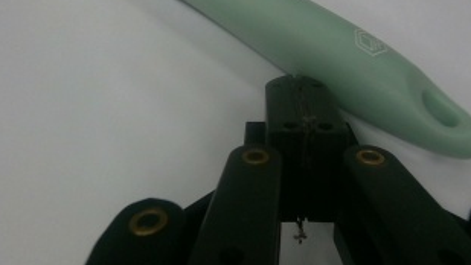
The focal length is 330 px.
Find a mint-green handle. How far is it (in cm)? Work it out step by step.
Position in the image: (296, 37)
Edges: (293, 73), (331, 13)
Apparent span = sqrt((331 - 293)^2 + (73 - 13)^2) = 71 px
Actual span: about 2.0 cm
Depth = focal length * actual span / apparent span = 330 * 2.0 / 71 = 9.3 cm
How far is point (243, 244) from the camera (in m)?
0.050
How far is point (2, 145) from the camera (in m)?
0.110
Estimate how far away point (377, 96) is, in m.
0.100
